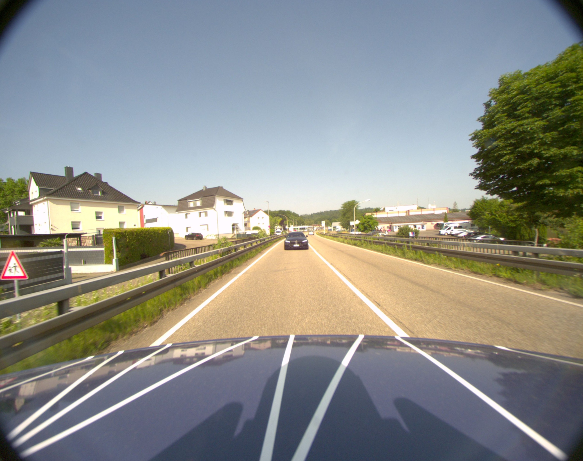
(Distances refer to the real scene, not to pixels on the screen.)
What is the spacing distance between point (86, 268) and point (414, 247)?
24322mm

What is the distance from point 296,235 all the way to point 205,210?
113ft

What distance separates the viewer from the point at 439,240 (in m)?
41.6

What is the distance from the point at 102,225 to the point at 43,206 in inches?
270

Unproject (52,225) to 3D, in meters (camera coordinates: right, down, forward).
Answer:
(-32.50, -0.93, 27.68)

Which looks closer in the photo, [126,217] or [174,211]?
[126,217]

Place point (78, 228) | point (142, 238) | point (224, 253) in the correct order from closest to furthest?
point (224, 253), point (142, 238), point (78, 228)

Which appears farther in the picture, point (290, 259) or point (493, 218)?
point (493, 218)

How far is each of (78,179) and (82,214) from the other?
6.07 m

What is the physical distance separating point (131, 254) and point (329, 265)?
18.5 meters

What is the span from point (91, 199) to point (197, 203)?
61.8 ft

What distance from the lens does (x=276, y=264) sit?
10277mm

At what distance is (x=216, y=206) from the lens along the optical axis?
46.2m

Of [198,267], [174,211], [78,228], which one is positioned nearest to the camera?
[198,267]

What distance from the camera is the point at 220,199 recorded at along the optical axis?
47.3 metres

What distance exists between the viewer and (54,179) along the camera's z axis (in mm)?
33533

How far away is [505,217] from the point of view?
3037cm

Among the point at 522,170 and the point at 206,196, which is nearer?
the point at 522,170

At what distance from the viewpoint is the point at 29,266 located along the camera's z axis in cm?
1147

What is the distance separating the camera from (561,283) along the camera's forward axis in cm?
455

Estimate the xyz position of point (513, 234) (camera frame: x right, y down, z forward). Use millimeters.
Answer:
(32818, 311, 30454)

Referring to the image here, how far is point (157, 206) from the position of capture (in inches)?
2286

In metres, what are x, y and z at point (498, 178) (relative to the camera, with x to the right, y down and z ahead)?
(11.75, -3.11, 11.69)
